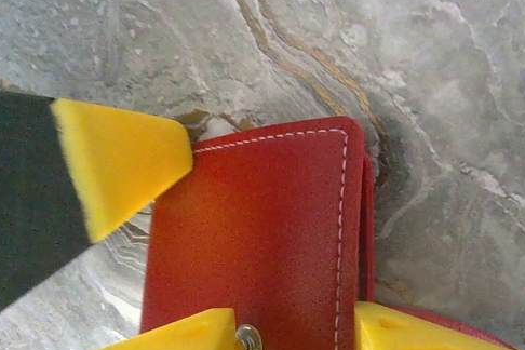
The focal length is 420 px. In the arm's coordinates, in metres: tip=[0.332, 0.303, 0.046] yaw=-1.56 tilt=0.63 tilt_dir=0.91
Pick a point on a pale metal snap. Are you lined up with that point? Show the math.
Pale metal snap: at (248, 345)
Spot straight below the gripper: (303, 317)
Error right in the picture: about -0.014 m
Error up in the picture: about -0.009 m
Picture right, in the arm's axes = (cos(yaw), sin(yaw)) = (cos(-1.56), sin(-1.56)) = (0.011, -1.000)
Picture up, in the arm's axes = (-sin(yaw), cos(yaw)) = (1.000, 0.011)
Move = error right * picture right + error up * picture up = -0.014 * (0.011, -1.000) + (-0.009) * (1.000, 0.011) = (-0.009, 0.014) m
Target = tip + move = (0.332, 0.303) + (-0.009, 0.014) = (0.323, 0.317) m
Distance to move = sqrt((-0.009)^2 + 0.014^2) = 0.017 m
Lined up (within 0.02 m)? 0.017 < 0.02, so yes
